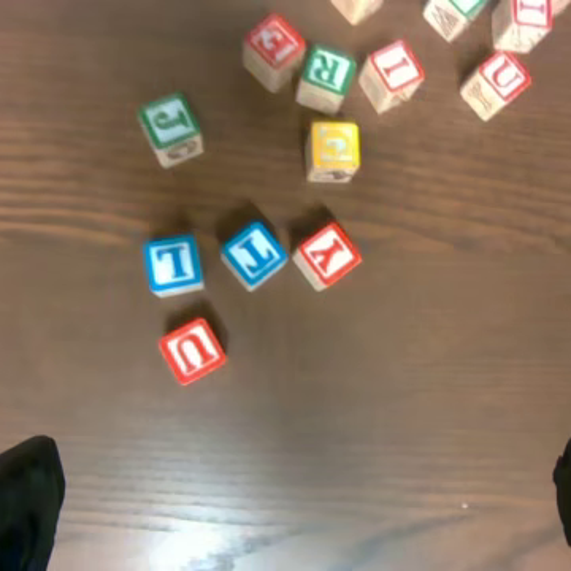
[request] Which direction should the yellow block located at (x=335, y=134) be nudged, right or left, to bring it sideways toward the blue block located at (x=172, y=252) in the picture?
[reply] left
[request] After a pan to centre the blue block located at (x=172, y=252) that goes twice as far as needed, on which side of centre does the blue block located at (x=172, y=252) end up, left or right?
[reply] right
